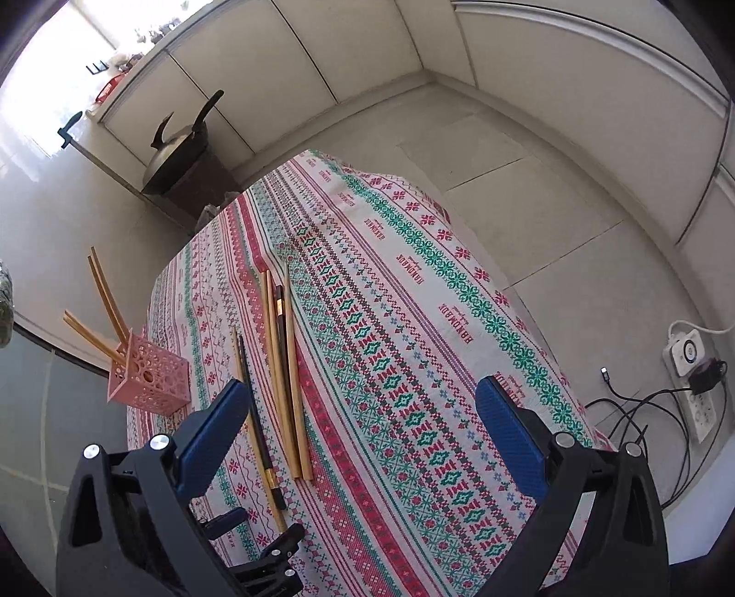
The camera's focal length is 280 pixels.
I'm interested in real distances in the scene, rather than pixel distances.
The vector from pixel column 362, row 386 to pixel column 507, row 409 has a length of 157 millimeters.
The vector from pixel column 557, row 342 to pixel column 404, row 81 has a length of 1144 millimeters.
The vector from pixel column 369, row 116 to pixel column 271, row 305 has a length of 1018 millimeters.
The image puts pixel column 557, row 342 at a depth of 396 millimeters.
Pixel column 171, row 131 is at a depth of 773 millimeters.
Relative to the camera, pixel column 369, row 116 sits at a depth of 968 millimeters.
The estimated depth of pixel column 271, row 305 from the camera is 306 millimeters.
